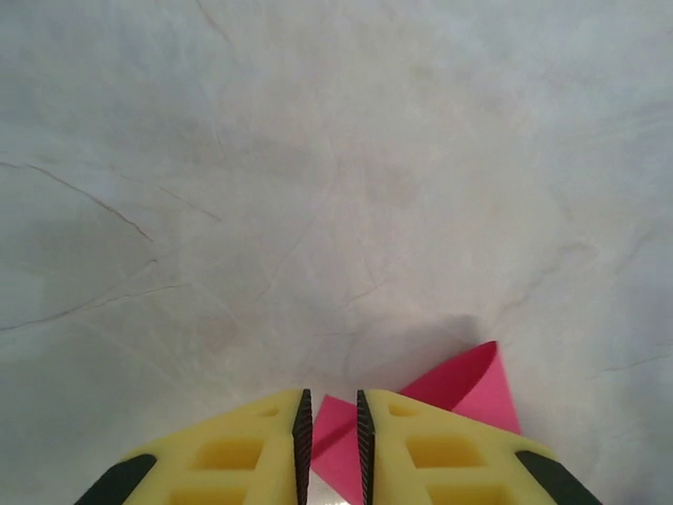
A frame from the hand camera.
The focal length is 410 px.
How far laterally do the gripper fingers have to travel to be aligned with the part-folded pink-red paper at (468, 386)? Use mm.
Right: 42mm.
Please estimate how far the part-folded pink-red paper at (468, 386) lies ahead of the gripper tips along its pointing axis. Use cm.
2.9cm.
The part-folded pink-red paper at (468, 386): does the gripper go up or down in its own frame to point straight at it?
Down.
